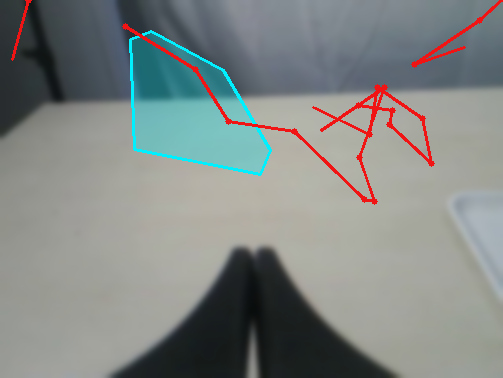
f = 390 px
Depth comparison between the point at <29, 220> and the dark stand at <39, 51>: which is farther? dark stand at <39, 51>
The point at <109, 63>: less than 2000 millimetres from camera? yes
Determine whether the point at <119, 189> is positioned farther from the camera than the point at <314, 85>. no
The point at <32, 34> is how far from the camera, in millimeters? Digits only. 827
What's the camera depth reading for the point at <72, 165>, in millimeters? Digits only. 522
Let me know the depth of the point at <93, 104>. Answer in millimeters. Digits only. 692
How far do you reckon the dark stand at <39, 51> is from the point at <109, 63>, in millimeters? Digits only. 272
